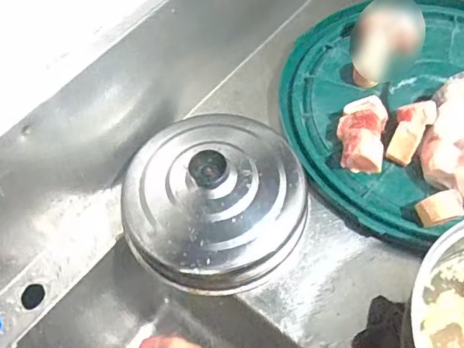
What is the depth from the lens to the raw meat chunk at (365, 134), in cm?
62.6
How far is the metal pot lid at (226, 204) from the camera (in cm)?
58.5
